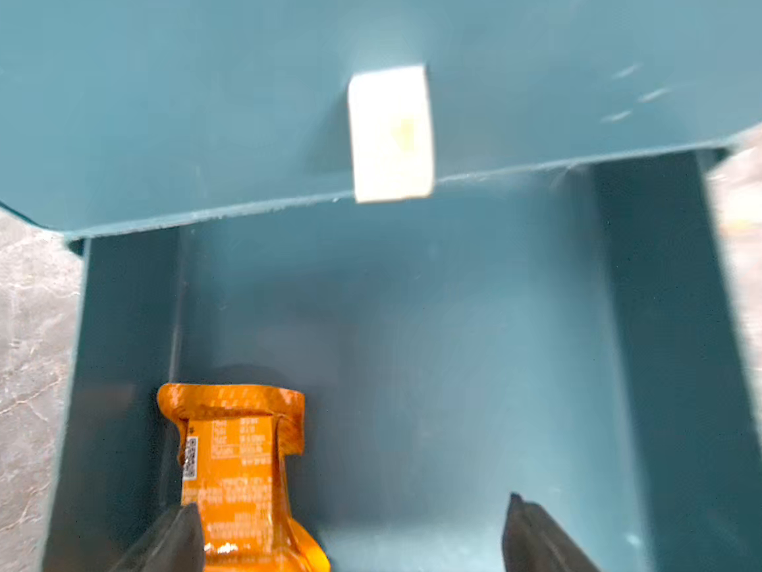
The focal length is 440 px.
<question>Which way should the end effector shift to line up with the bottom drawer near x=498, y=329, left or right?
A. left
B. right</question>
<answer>B.</answer>
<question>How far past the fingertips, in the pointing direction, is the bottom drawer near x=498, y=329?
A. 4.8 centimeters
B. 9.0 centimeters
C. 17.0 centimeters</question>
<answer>B.</answer>
